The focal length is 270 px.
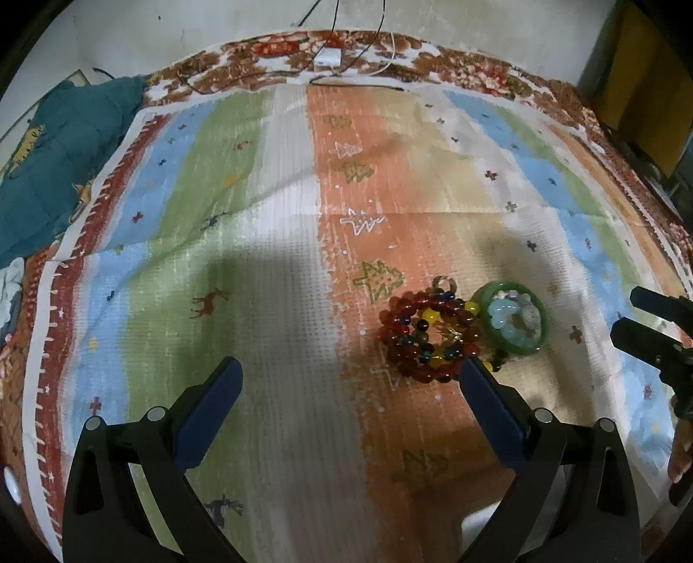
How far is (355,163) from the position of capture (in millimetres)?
278

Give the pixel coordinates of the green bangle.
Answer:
(513, 318)

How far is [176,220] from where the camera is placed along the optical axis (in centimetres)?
23.8

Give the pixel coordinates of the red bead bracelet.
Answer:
(427, 342)

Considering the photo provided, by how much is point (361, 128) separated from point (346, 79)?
0.24m

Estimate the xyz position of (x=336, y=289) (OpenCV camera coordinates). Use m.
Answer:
(-0.012, 0.002, 0.211)

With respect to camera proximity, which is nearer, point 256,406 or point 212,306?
point 256,406

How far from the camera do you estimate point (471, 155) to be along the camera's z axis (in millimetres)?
330

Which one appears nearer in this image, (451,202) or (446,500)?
(446,500)

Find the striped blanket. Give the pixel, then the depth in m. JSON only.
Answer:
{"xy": [269, 243], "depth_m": 0.229}

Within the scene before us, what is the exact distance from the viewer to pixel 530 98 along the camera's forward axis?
1.864ft

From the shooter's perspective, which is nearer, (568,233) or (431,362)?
(431,362)

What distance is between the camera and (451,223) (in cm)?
25.6

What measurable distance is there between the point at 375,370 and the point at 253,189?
0.705 feet

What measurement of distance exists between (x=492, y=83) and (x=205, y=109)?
788 millimetres

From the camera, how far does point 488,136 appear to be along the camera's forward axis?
372 mm

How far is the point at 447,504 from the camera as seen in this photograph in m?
0.13

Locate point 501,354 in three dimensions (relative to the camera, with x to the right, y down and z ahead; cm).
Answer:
(12.4, 5.7, 19.0)

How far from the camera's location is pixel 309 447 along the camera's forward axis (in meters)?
0.15

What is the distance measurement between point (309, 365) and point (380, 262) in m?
0.10
